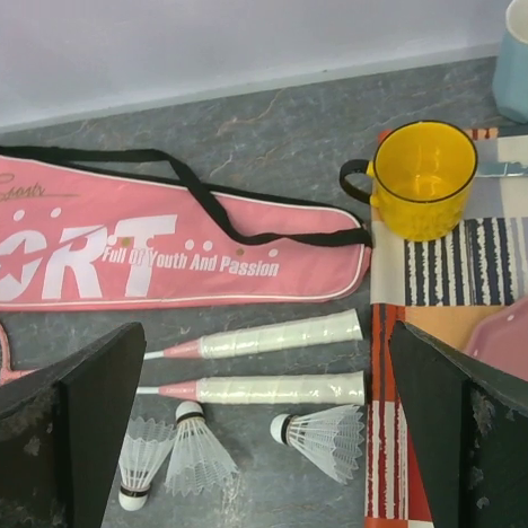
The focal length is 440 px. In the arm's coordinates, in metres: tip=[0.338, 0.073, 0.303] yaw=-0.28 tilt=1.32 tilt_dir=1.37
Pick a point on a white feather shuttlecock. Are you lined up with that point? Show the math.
White feather shuttlecock: pixel (147, 446)
Going straight down, the gripper lands at: (354, 425)
Gap right in the image ≈ -0.180 m
Gap up in the image ≈ -0.017 m
Image right, in the arm's axes = (cos(yaw), sin(yaw)) = (cos(-0.28), sin(-0.28)) = (0.961, -0.276)
Image up, in the arm's axes = (-sin(yaw), cos(yaw)) = (0.276, 0.961)
Move = gap right · image right + gap up · image up = -0.180 · (0.961, -0.276) + (-0.017) · (0.276, 0.961) = (-0.178, 0.033) m
Target = tip + move = (0.338, 0.073) + (-0.178, 0.033) = (0.160, 0.106) m
Distance to move = √((-0.178)² + 0.033²) = 0.181 m
Lined up (within 0.02 m)? 0.181 ≥ 0.02, so no
